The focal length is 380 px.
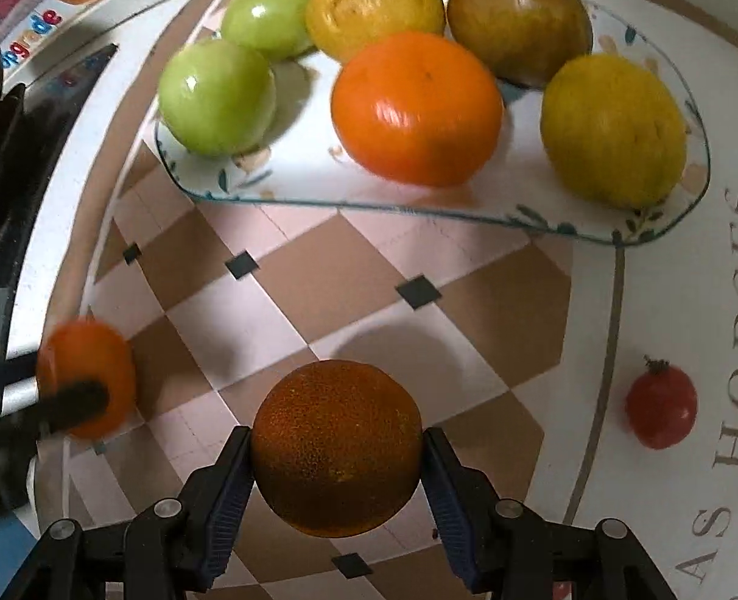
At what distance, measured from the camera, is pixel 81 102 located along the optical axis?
9.81 inches

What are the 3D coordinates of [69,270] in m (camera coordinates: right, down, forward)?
(-0.206, -0.027, 0.200)

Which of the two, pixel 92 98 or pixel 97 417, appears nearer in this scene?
pixel 97 417

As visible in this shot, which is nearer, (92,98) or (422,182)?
(422,182)

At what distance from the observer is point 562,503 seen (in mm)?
118

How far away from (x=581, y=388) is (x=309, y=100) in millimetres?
179

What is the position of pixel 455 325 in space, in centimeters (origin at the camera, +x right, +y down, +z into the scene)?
(3.3, 0.9, 14.2)

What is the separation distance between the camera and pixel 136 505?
0.512 ft

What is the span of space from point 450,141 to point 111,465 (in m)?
0.233

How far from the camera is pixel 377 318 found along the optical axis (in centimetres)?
14.9

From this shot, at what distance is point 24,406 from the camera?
0.292 feet

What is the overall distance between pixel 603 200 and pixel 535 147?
0.142ft

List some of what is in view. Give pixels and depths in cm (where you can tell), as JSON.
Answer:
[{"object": "bright orange", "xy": [86, 376], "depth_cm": 12.6}, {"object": "yellow citrus", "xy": [375, 7]}, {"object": "patterned plate", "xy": [315, 181], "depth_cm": 15.1}, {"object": "small red tomato", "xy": [661, 405]}]

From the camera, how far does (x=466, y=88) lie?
0.339 feet

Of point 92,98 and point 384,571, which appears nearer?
point 384,571

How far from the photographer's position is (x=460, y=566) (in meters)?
0.064

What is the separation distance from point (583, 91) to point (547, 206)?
46 millimetres

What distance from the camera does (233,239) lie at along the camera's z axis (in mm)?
171
